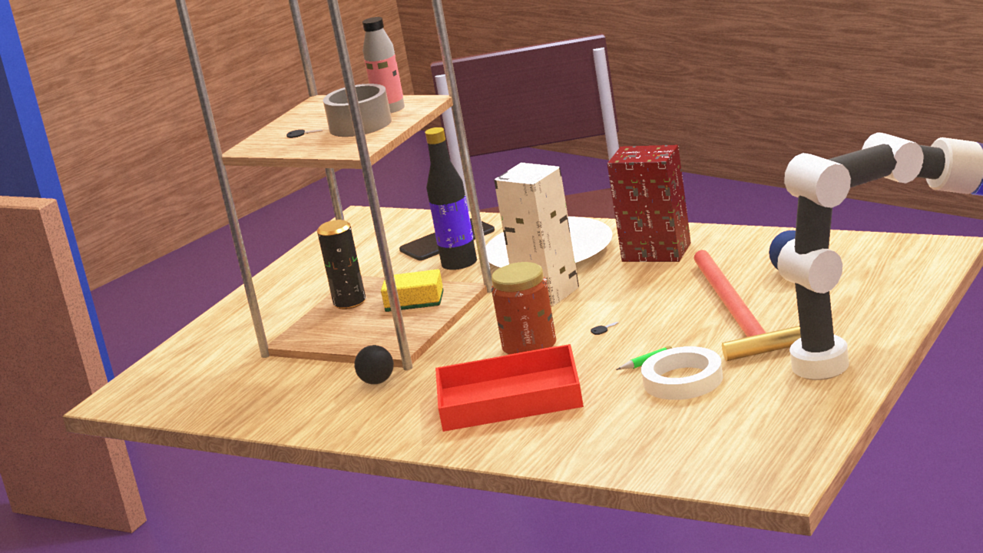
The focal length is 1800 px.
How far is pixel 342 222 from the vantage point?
109.97 inches

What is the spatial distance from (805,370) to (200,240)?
3.767 meters

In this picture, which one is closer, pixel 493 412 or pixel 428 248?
pixel 493 412

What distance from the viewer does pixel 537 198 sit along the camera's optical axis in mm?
2665

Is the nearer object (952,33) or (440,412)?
(440,412)

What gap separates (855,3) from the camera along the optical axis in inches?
196.94

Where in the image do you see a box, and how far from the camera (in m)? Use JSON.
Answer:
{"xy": [649, 203], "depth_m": 2.780}

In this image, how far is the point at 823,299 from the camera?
7.704 ft

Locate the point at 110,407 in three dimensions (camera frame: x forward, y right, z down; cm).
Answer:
(266.6, -56.5, 19.4)

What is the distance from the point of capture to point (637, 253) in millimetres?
2826

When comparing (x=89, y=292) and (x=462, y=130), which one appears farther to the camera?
(x=89, y=292)

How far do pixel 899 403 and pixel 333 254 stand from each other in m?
1.834

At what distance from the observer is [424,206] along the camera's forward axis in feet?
19.097

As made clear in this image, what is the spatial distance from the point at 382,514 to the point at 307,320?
134.9 centimetres

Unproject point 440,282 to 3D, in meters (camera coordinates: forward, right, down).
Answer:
(2.800, -0.080, 0.009)

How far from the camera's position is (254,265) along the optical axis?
5.595 metres

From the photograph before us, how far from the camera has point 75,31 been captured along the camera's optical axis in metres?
5.431

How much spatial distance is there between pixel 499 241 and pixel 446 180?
15.7 centimetres
